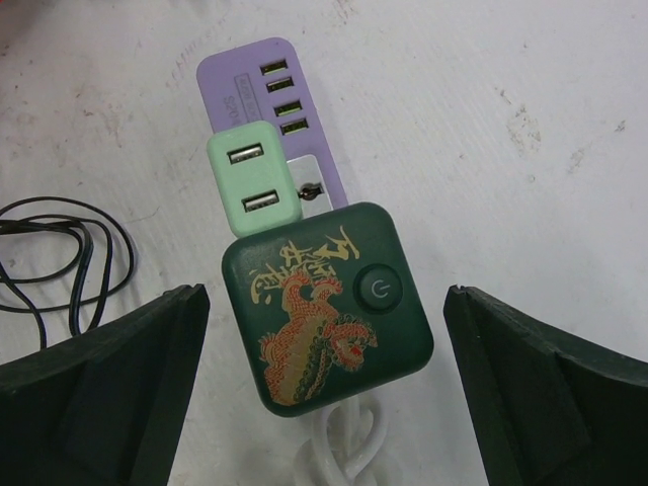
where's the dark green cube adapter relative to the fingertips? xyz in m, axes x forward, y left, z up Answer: (-0.018, -0.004, -0.009)
